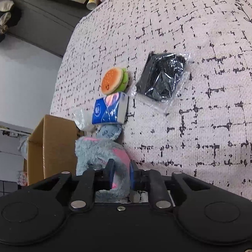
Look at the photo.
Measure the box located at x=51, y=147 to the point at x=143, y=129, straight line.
Approx. 16.7 cm.
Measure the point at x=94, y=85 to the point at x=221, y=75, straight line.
Approx. 26.3 cm.
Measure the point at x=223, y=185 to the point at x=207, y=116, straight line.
Approx. 8.1 cm.
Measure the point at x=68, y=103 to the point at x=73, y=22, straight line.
Approx. 111.1 cm.
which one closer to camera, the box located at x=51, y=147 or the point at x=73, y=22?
The box located at x=51, y=147.
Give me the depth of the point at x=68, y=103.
Approx. 40.8 cm.
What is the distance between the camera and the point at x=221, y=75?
Approx. 14.3 cm.
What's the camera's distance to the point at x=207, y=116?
Approx. 15.0 cm.
